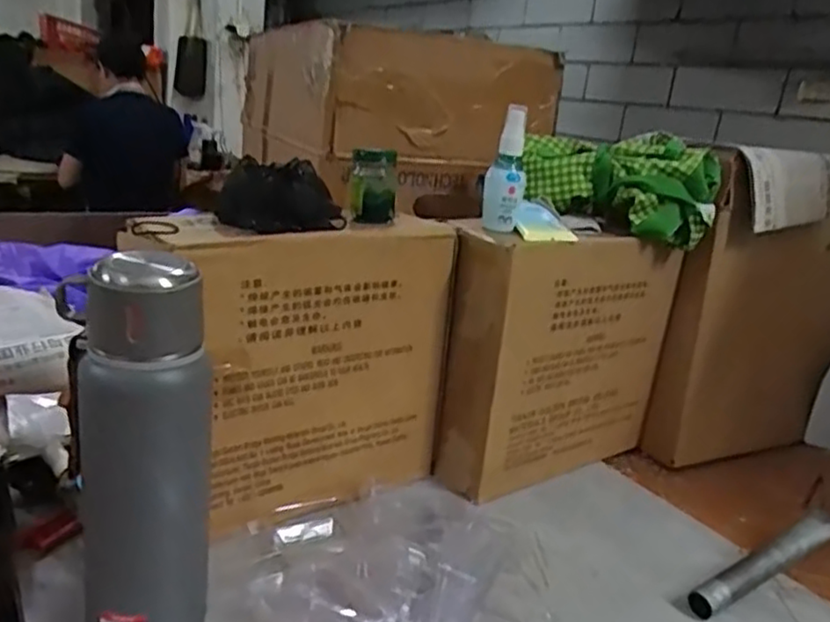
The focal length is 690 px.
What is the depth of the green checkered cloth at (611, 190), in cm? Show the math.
Edge pixels: (522, 156), (715, 209)
Real size: about 22.0 cm
Size in pixels = sqrt((715 - 522)^2 + (209 - 156)^2) = 200 px
Depth = focal length * real size / size in pixels = 690 * 22.0 / 200 = 75.9 cm
